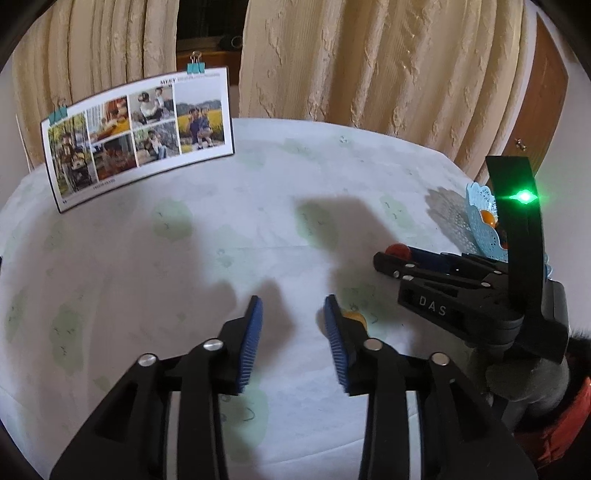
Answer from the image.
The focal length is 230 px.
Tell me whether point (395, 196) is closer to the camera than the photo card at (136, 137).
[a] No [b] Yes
[a]

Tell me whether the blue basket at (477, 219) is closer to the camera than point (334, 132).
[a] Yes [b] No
[a]

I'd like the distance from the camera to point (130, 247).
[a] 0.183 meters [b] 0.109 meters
[a]

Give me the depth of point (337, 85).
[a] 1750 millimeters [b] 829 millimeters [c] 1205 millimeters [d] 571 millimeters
[d]

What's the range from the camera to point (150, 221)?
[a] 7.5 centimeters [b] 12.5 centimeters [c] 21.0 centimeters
[c]

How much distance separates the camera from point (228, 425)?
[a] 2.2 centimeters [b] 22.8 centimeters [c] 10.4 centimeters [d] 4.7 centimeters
[c]

